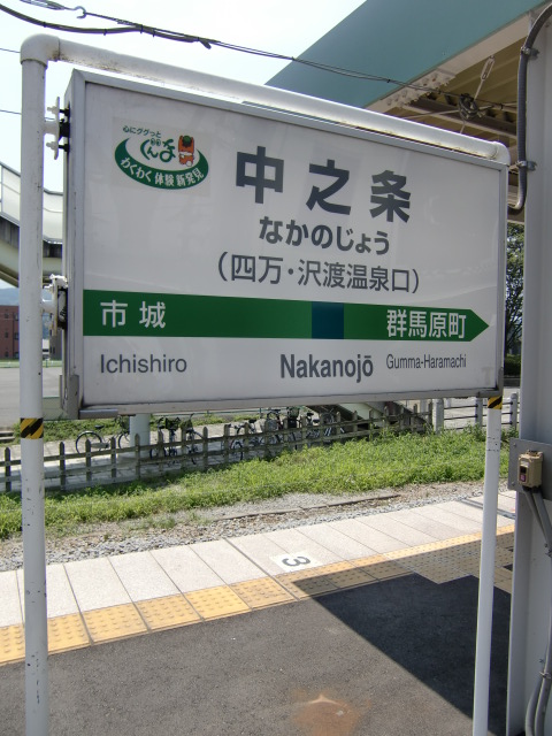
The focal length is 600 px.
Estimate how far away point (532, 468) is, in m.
2.26
